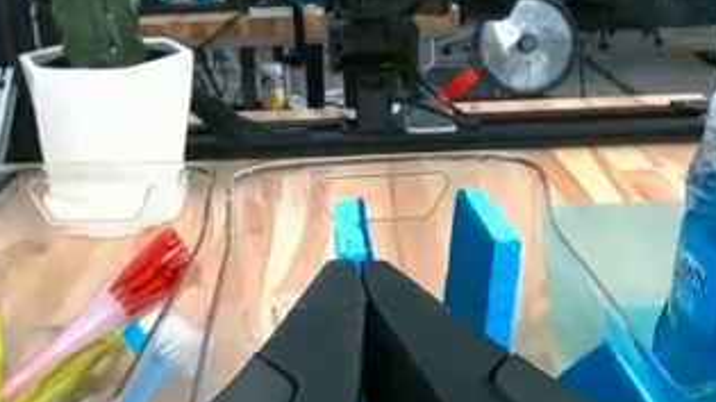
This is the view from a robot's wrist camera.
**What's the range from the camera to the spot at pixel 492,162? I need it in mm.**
approx. 718mm

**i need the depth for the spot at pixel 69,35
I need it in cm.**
approx. 56.1cm

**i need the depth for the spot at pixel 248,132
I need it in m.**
approx. 0.759m

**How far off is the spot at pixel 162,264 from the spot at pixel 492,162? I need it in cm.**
approx. 39.7cm

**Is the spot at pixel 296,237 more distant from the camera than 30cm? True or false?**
true

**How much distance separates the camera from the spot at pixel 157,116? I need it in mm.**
approx. 576mm

